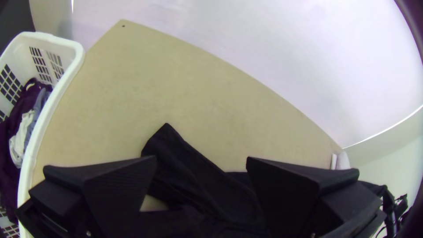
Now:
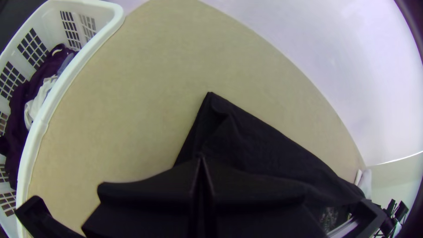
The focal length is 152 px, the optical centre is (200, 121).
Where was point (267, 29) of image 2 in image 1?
[219, 41]
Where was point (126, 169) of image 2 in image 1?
hidden
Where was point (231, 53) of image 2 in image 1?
[179, 76]
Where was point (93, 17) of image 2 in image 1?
[59, 55]
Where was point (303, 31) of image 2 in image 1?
[253, 38]
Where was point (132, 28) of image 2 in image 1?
[92, 66]
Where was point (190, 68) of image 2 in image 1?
[143, 97]
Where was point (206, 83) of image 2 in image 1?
[158, 107]
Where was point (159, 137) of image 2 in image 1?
[125, 159]
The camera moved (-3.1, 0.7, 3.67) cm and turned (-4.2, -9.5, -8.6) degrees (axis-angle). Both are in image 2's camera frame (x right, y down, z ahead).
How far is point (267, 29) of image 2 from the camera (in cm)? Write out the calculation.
Same point in image 1: (219, 41)
Lens distortion: too large to triangulate
Depth by eye ≈ 35.4 cm
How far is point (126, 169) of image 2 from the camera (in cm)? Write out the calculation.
Same point in image 1: hidden, so can't triangulate
Depth by eye ≈ 15.2 cm
